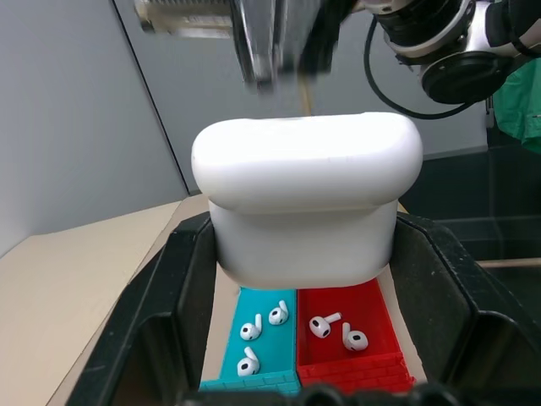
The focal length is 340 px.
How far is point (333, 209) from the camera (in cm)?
7.7
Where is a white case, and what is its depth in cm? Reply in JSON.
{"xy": [303, 190], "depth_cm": 7.1}
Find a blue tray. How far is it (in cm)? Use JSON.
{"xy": [275, 344], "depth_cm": 28.8}
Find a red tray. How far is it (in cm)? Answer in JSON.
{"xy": [376, 367], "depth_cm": 21.5}
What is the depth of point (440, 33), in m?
0.261
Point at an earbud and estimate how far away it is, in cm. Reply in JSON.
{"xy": [319, 326], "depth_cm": 28.1}
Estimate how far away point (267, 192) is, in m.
0.071
